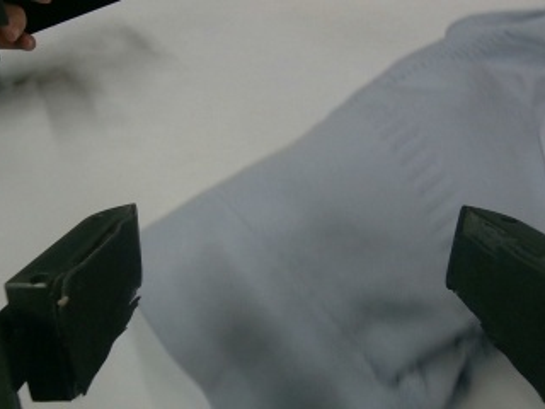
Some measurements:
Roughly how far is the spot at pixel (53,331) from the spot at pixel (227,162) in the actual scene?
19.8 cm
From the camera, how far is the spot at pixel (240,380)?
15.5 cm
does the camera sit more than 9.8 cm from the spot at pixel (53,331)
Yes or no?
no
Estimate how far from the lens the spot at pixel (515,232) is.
7.8 cm
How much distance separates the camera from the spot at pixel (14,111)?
33.8 cm
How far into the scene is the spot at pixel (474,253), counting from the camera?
8.6 cm
